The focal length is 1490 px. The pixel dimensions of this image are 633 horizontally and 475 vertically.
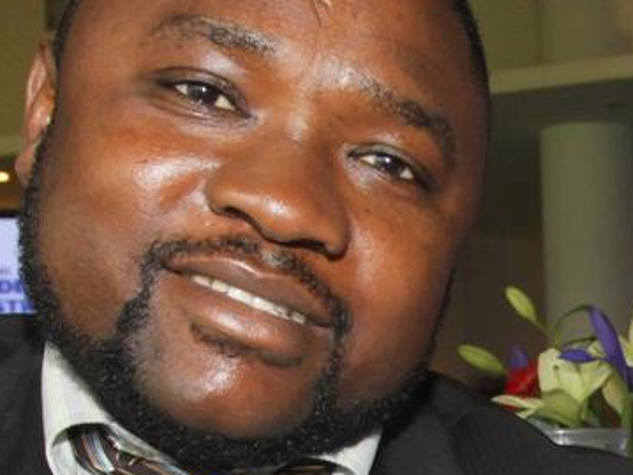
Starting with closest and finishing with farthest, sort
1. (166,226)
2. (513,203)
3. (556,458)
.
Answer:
(166,226) → (556,458) → (513,203)

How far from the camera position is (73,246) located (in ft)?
3.41

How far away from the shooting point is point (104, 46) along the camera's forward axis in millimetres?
1087

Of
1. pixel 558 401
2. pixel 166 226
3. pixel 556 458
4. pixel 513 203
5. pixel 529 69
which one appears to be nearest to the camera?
pixel 166 226

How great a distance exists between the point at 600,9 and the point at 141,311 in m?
6.71

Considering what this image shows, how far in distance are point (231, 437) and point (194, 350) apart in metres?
0.07

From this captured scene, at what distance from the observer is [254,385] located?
101 cm

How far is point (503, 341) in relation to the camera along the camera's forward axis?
43.7 ft

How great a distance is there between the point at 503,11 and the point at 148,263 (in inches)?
306

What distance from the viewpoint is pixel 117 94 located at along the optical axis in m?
1.07

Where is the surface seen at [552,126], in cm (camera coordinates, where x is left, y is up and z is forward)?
(-127, 60, 802)

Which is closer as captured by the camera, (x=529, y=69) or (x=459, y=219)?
(x=459, y=219)

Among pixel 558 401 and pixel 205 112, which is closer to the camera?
pixel 205 112

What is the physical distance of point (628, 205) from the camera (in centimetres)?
783

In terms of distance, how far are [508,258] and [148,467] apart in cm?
1268

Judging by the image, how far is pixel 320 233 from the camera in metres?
1.00

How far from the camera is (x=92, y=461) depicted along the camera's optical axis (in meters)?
1.11

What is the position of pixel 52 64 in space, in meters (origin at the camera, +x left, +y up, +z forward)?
(0.21, 0.14, 1.18)

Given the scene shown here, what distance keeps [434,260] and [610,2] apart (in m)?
6.63

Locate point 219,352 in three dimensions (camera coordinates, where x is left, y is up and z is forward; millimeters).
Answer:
(65, -77, 999)

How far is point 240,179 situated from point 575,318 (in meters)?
6.69

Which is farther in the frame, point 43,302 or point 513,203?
point 513,203

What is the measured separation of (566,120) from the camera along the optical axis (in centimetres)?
792
